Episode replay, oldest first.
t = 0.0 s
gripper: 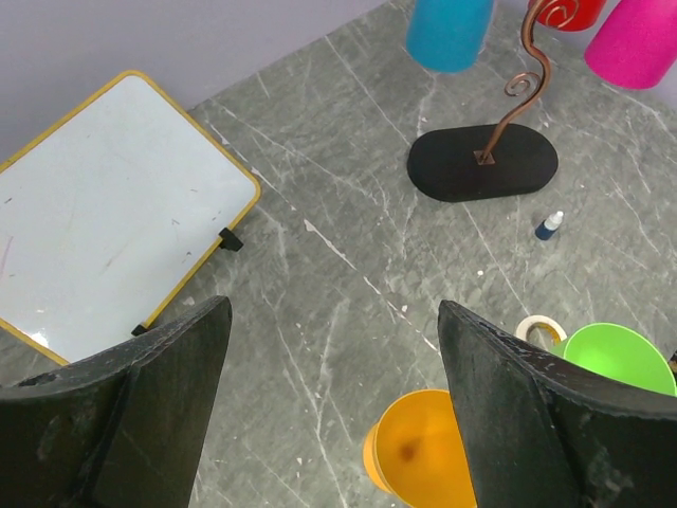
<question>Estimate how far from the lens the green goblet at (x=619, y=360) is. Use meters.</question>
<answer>0.345 m</answer>
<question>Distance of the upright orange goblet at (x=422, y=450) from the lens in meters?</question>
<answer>0.375 m</answer>
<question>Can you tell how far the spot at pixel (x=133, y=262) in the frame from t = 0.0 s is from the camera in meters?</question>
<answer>0.457 m</answer>
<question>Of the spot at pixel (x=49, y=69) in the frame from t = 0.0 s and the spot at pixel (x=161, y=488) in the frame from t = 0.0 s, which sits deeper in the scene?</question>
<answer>the spot at pixel (x=49, y=69) in the frame from t = 0.0 s</answer>
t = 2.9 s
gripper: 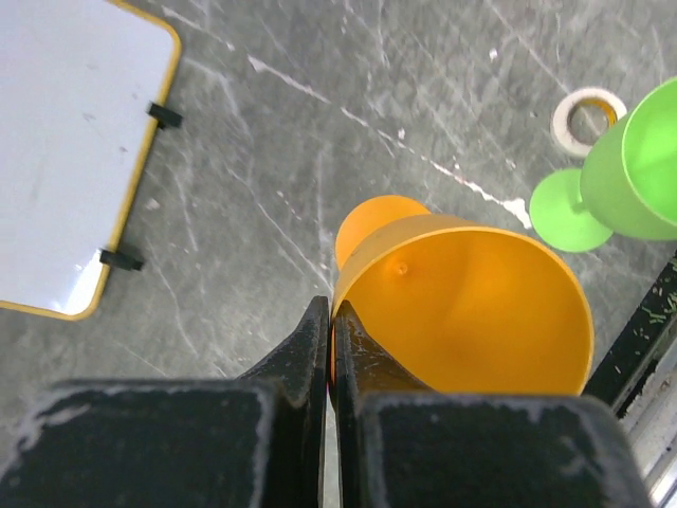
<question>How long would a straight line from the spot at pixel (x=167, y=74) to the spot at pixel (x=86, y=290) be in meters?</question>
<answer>0.223 m</answer>
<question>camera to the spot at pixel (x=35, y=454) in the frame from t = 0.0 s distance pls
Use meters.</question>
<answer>0.058 m</answer>
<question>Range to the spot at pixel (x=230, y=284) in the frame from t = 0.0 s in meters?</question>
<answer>0.510 m</answer>
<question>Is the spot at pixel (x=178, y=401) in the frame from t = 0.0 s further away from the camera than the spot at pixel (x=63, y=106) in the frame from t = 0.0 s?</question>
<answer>no</answer>
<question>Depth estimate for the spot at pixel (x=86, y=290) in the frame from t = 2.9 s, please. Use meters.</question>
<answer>0.390 m</answer>
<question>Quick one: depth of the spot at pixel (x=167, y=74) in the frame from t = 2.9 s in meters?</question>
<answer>0.403 m</answer>
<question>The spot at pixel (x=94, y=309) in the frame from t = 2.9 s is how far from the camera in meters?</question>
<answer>0.423 m</answer>
